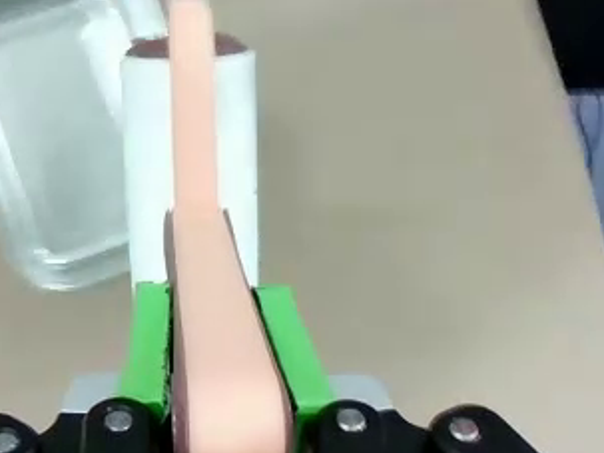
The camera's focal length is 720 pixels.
(1) From where the camera sits, does the table at (395,158) lie nearer than the steel pan at (42,146)?
Solution: no
(2) Can you tell how far point (244,180) is from the camera? Tell me briefly.
Solution: The z-distance from the camera to point (244,180) is 0.215 m.
(3) Give me the depth of point (509,70). Use a full sentence.
Solution: The estimated depth of point (509,70) from the camera is 0.589 m.
(4) What's the depth to point (110,398)? Use a full sentence.
Solution: The estimated depth of point (110,398) from the camera is 0.110 m.
(5) Figure out whether point (313,38) or point (597,358) is nearer the camera. Use a full sentence.
Solution: In this photo, of point (597,358) and point (313,38), the one closer to the camera is point (313,38).
